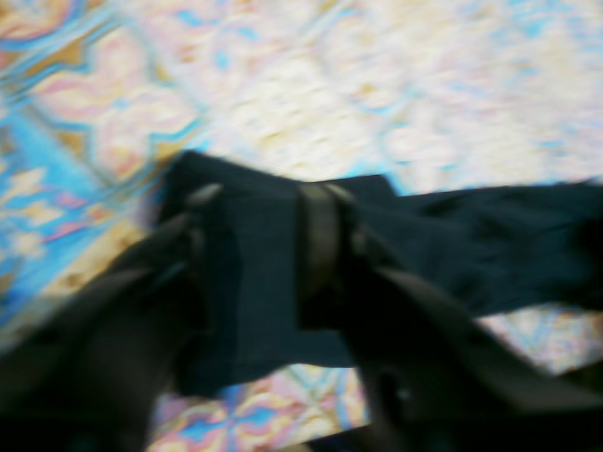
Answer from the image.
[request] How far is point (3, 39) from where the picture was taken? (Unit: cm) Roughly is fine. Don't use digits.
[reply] seventeen centimetres
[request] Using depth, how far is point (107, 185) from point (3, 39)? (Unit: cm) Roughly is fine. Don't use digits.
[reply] nine centimetres
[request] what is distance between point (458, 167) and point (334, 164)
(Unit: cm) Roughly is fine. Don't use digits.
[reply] fourteen centimetres
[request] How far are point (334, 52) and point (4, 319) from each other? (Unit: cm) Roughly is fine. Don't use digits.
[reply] twenty-eight centimetres
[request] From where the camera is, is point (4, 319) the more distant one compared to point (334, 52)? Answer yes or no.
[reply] no
